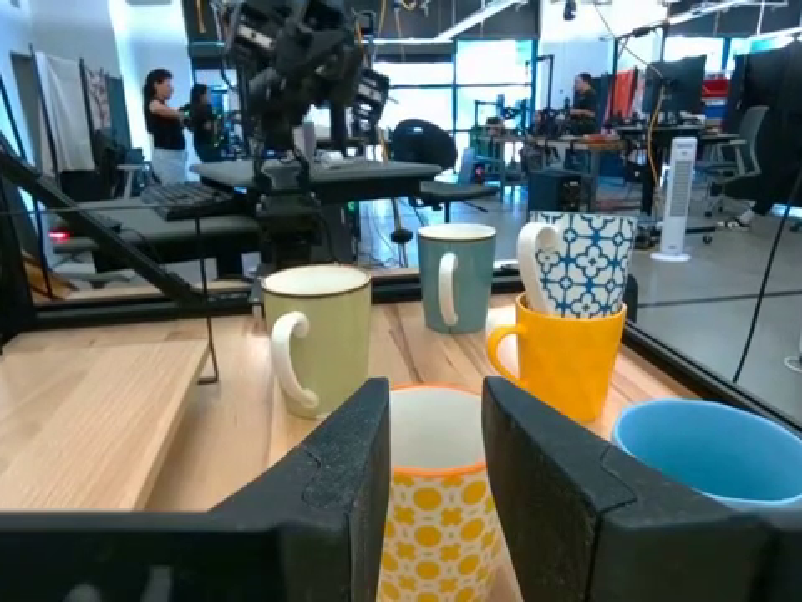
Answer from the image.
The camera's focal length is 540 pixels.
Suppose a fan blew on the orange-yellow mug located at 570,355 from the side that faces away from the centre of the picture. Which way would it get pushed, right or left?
left
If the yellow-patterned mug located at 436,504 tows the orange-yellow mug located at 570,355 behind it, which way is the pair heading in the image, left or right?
left
